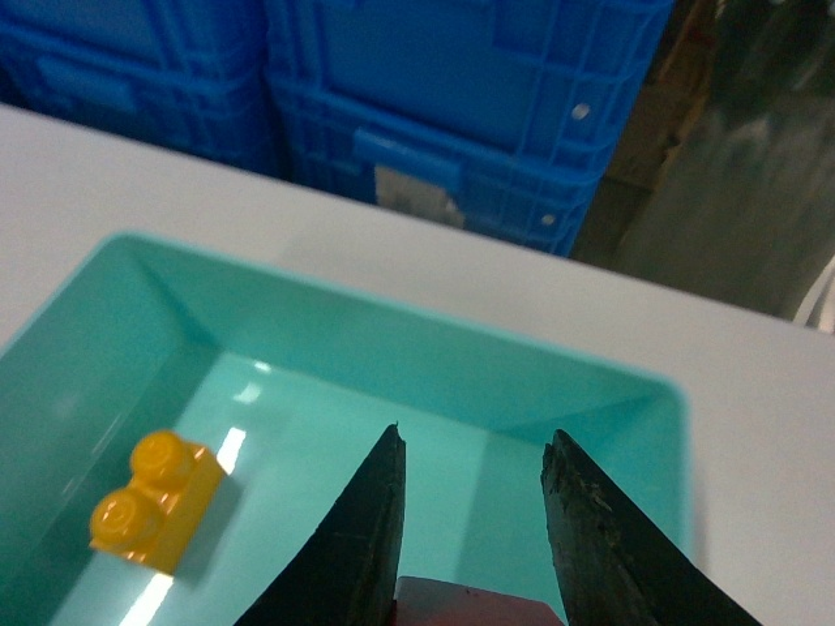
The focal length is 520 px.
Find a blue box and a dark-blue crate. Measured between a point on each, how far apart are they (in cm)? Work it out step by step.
Blue box: pixel (218, 120), depth: about 48.8 cm
Dark-blue crate: pixel (535, 78), depth: about 37.3 cm
Difference in the image plane: about 27.4 cm
Depth difference = 48.8 - 37.3 = 11.5 cm
Distance = sqrt(difference in the image plane^2 + depth difference^2) = sqrt(27.4^2 + 11.5^2) = 29.7 cm
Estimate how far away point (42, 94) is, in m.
0.55
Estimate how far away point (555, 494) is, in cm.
9.3
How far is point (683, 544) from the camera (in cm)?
21.0
